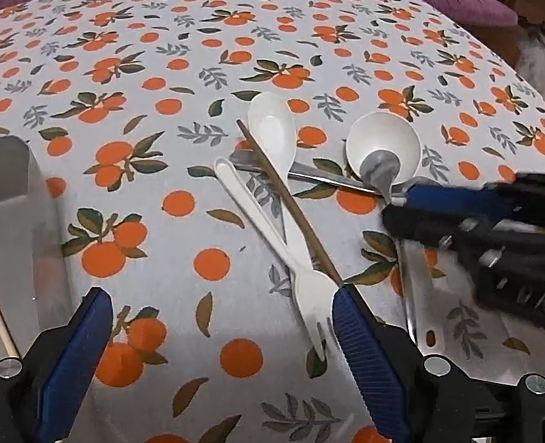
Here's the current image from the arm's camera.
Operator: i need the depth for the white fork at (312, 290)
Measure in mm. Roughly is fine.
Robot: Somewhere near 185 mm.
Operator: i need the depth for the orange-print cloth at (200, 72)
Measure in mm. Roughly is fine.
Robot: Somewhere near 322 mm.
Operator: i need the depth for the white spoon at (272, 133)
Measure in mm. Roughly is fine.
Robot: Somewhere near 254 mm.
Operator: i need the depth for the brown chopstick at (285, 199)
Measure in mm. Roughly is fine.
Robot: Somewhere near 226 mm.
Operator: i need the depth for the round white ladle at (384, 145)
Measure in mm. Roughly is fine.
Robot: Somewhere near 259 mm.
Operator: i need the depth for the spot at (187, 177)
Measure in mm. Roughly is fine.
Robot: Somewhere near 246 mm.
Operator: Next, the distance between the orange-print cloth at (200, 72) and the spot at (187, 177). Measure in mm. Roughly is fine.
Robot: Close to 132 mm.
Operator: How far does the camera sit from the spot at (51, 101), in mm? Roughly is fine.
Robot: Roughly 286 mm from the viewpoint.
